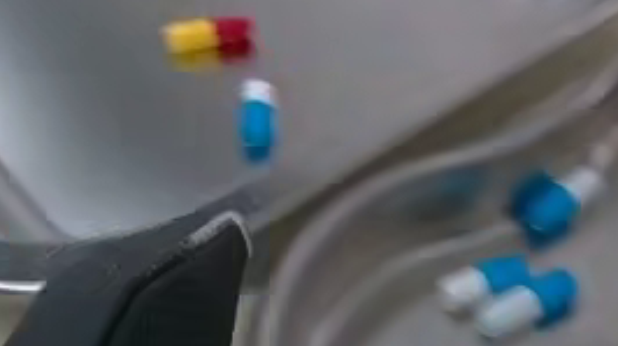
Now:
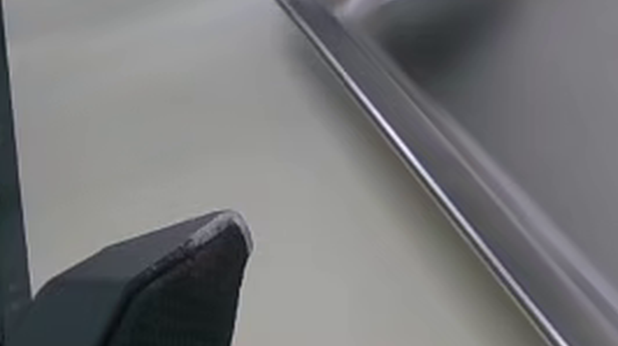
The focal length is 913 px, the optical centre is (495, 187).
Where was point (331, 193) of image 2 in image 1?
out of view
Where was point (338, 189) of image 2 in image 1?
out of view
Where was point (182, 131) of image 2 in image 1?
out of view
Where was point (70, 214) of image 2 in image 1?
out of view
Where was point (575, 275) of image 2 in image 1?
out of view
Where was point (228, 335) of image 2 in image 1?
on the gripper
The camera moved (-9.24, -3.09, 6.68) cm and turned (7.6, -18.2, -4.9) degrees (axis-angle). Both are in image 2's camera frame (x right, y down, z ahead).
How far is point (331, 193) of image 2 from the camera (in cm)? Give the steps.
Match in image 1: out of view, so can't triangulate
Estimated depth ≈ 24.7 cm
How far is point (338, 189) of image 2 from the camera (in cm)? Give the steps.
Match in image 1: out of view, so can't triangulate
Estimated depth ≈ 24.9 cm
